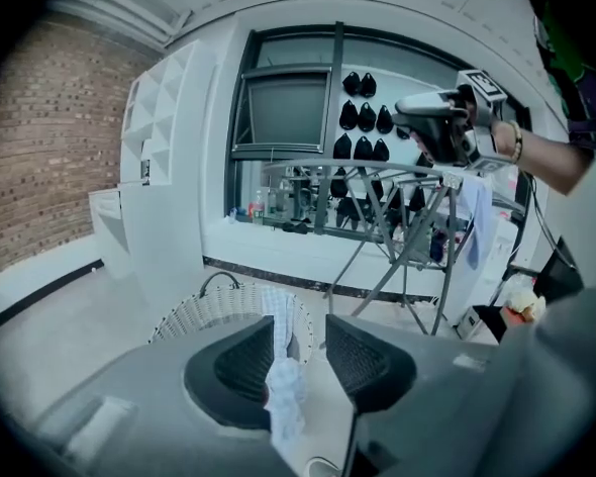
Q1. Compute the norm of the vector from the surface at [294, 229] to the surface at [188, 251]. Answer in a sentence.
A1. The Euclidean distance from the surface at [294, 229] to the surface at [188, 251] measures 0.90 meters.

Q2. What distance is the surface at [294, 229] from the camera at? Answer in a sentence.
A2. The camera is separated from the surface at [294, 229] by 1.33 meters.

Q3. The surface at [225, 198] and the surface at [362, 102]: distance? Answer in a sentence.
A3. The distance of the surface at [225, 198] from the surface at [362, 102] is about 1.54 meters.

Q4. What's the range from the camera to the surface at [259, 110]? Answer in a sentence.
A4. The scene depth at the surface at [259, 110] is 1.30 meters.

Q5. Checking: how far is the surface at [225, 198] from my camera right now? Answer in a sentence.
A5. Along the camera's viewing axis, the surface at [225, 198] is 1.40 meters out.

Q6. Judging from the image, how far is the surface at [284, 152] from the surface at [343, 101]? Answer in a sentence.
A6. distance from the surface at [284, 152] to the surface at [343, 101] is roughly 0.70 meters

